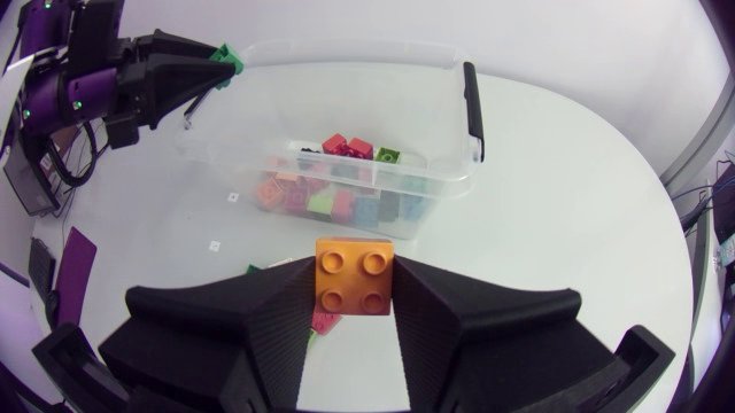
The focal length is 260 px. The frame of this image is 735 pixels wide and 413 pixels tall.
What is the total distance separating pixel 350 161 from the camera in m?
0.171

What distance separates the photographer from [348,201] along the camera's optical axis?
9.93 inches

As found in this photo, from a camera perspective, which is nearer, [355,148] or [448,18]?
[355,148]

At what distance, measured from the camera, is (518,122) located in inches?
16.10

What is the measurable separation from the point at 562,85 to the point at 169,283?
898 mm

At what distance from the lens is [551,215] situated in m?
0.312

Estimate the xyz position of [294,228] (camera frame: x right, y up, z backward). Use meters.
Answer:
(-0.085, -0.048, -0.346)

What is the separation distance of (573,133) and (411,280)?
549mm

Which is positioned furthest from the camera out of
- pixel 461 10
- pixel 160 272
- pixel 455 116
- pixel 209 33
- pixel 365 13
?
pixel 209 33

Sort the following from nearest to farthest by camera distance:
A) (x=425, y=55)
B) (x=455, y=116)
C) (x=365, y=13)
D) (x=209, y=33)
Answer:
(x=455, y=116) < (x=425, y=55) < (x=365, y=13) < (x=209, y=33)

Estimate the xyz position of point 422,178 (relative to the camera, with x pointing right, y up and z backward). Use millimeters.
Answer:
(41, 9, -160)

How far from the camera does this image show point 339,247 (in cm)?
9.7

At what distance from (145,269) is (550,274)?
0.633 metres

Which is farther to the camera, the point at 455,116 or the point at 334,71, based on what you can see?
the point at 334,71

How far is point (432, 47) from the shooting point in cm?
24.6

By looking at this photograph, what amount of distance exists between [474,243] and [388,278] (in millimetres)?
257

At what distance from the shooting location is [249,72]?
11.74 inches

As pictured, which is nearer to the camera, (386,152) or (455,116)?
(455,116)

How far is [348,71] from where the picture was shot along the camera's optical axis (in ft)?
0.980

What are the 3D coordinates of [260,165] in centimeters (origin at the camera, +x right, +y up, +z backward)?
(-7.6, 2.2, -19.4)

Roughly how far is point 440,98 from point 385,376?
1.095 feet

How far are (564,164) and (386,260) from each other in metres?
0.445

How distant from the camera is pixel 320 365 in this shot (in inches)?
9.94
